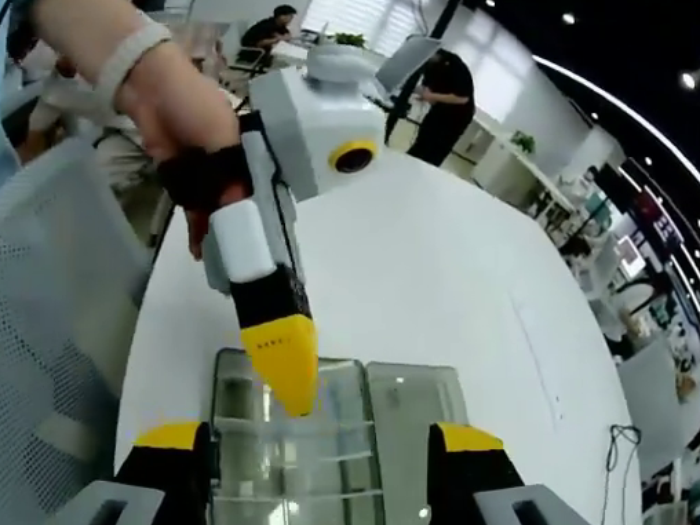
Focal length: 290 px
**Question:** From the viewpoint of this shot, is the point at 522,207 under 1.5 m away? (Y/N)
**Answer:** N.

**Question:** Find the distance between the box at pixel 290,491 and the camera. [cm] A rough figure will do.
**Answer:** 17 cm.

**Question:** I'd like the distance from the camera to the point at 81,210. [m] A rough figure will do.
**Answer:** 0.16 m.

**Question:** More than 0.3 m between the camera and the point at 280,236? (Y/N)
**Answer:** N.

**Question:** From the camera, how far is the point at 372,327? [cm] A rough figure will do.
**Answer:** 32 cm.

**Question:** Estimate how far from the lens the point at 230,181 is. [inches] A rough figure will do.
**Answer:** 5 in.

